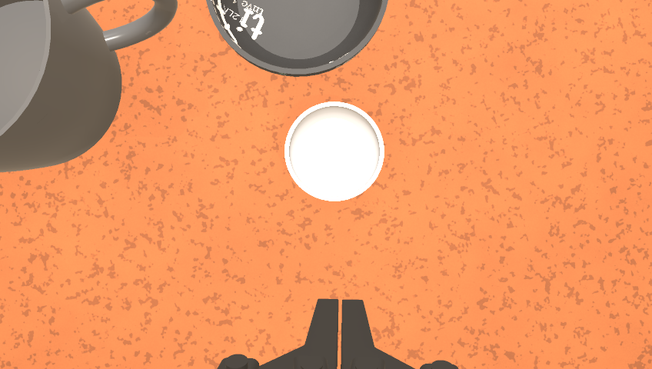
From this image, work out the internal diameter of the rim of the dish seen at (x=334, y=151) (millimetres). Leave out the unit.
46
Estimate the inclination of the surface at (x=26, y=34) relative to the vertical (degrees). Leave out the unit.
90
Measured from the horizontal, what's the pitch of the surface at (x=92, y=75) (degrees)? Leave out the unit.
87
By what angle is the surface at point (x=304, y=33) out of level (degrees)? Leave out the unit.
0
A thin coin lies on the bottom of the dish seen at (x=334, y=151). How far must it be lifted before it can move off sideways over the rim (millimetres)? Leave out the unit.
7
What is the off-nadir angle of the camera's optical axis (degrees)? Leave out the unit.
2
